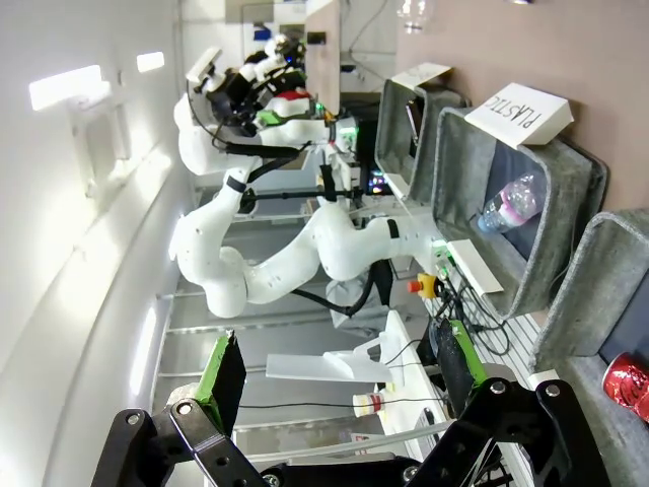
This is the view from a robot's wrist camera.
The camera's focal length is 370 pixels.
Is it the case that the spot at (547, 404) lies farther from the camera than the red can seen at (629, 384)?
Nope
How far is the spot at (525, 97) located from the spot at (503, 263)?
26.6 centimeters
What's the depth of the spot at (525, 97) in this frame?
40.2 centimeters
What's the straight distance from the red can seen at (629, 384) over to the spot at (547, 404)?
32.1 centimeters
